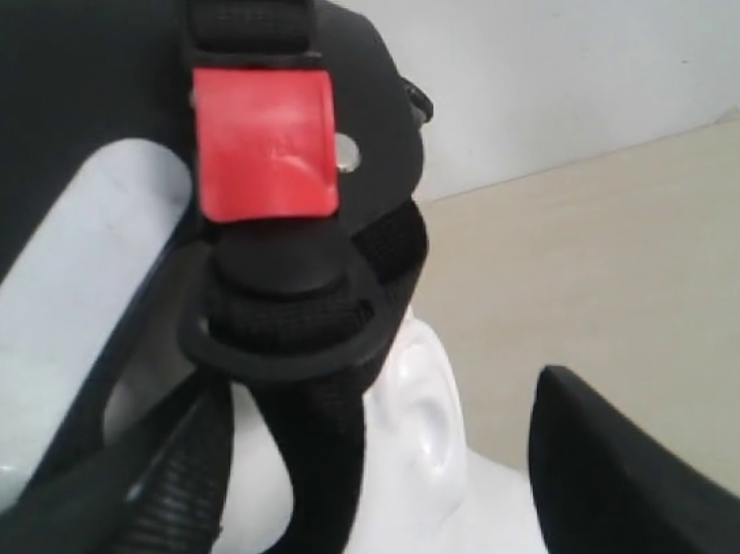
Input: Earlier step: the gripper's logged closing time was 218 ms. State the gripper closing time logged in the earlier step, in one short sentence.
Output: The logged gripper closing time was 218 ms.
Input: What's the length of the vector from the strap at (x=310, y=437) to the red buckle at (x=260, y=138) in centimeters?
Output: 4.8 cm
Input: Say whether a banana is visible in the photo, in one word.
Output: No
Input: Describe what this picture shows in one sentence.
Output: A close-up shows black headgear with straps and a red clip on what looks like a glossy white mannequin head with an ear, in front of a pale wood-toned surface and a whitish wall.
